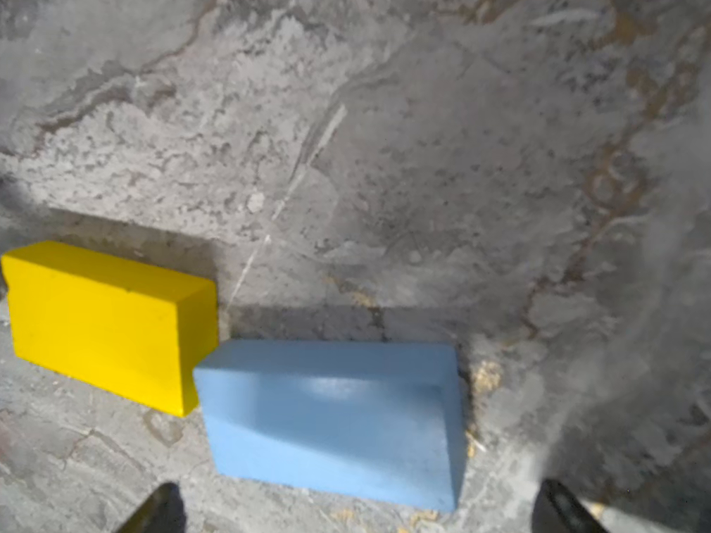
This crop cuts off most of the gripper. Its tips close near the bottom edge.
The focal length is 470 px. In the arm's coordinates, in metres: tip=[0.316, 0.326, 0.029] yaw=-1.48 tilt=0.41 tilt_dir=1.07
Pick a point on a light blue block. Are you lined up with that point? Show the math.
Light blue block: pixel (329, 412)
Going straight down, the gripper lands at: (376, 494)
Offset right in the image ~ -0.011 m
Offset up in the image ~ 0.016 m
Image right, in the arm's axes = (cos(yaw), sin(yaw)) = (cos(-1.48), sin(-1.48)) = (0.091, -0.996)
Image up, in the arm's axes = (-sin(yaw), cos(yaw)) = (0.996, 0.091)
Move = offset right * image right + offset up * image up = -0.011 * (0.091, -0.996) + 0.016 * (0.996, 0.091) = (0.015, 0.012) m
Goal = tip + move = (0.316, 0.326) + (0.015, 0.012) = (0.331, 0.338) m
Length of the move = sqrt(0.015**2 + 0.012**2) = 0.019 m
Lined up (within 0.02 m)? 0.019 < 0.02, so yes
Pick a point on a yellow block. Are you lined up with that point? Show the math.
Yellow block: pixel (110, 324)
Going straight down, the gripper lands at: (376, 494)
Offset right in the image ~ -0.070 m
Offset up in the image ~ 0.025 m
Image right, in the arm's axes = (cos(yaw), sin(yaw)) = (cos(-1.48), sin(-1.48)) = (0.091, -0.996)
Image up, in the arm's axes = (-sin(yaw), cos(yaw)) = (0.996, 0.091)
Move = offset right * image right + offset up * image up = -0.070 * (0.091, -0.996) + 0.025 * (0.996, 0.091) = (0.019, 0.072) m
Goal = tip + move = (0.316, 0.326) + (0.019, 0.072) = (0.335, 0.398) m
Length of the move = sqrt(0.019**2 + 0.072**2) = 0.074 m
Lined up (within 0.02 m)? 0.074 >= 0.02, so no
